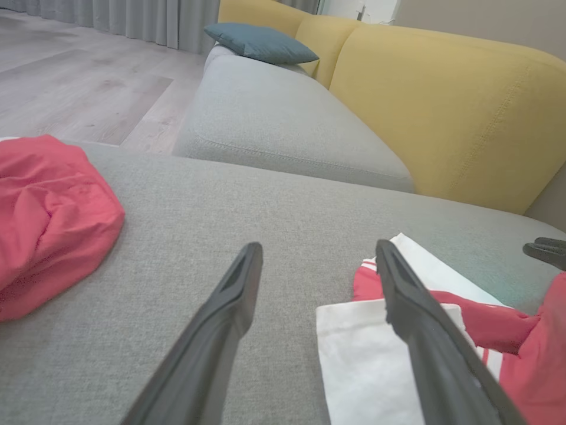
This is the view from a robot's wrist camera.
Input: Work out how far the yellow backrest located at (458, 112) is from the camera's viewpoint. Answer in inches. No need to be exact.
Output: 25 inches
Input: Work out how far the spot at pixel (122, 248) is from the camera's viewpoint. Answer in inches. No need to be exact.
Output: 9 inches
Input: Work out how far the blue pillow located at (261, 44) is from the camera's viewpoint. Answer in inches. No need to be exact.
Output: 60 inches
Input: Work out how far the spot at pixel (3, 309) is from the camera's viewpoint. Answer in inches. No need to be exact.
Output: 6 inches
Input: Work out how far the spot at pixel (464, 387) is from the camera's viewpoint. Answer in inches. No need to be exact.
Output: 2 inches
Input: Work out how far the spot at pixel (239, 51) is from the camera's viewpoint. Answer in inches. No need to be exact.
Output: 60 inches
